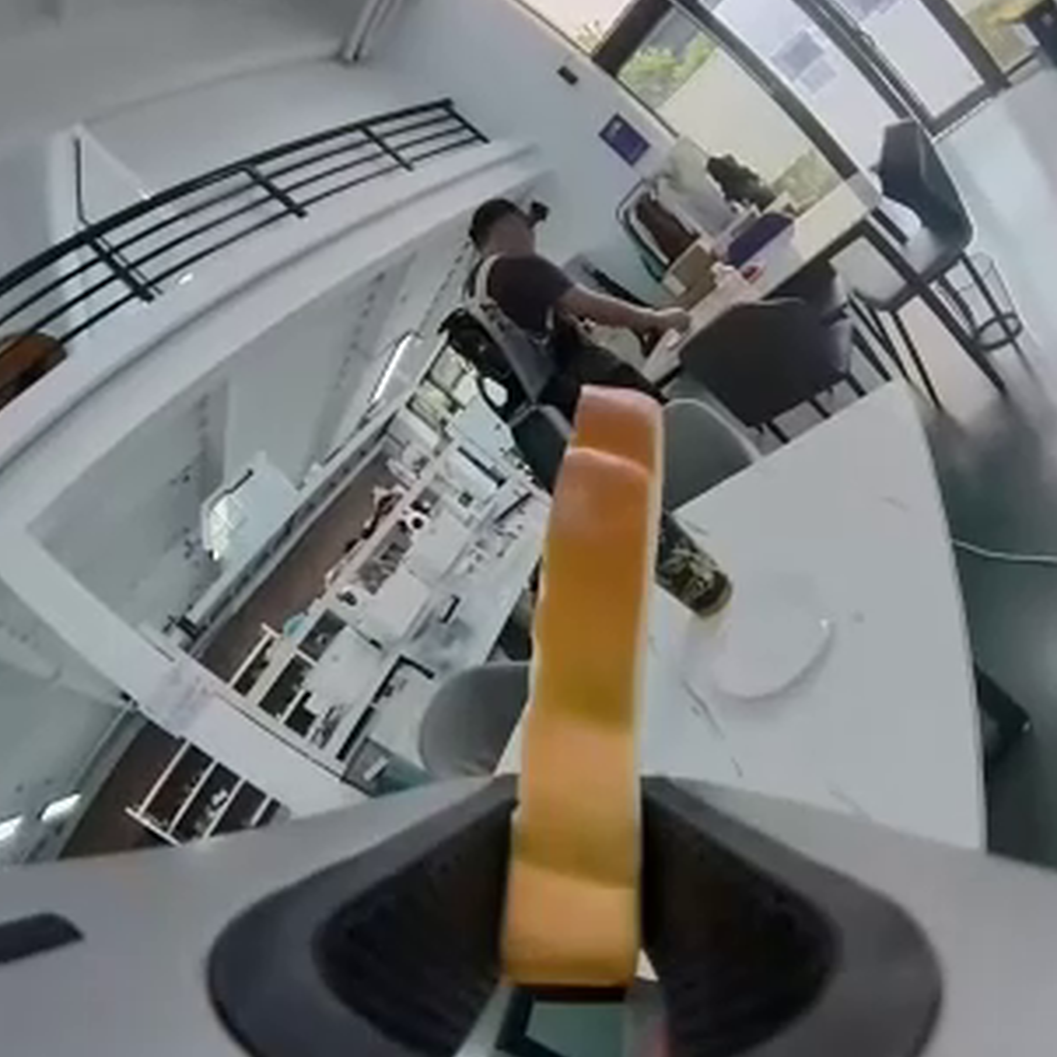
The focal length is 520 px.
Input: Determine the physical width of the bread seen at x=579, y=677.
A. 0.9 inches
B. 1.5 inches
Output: A
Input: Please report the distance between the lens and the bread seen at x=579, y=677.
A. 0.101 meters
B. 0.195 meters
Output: A
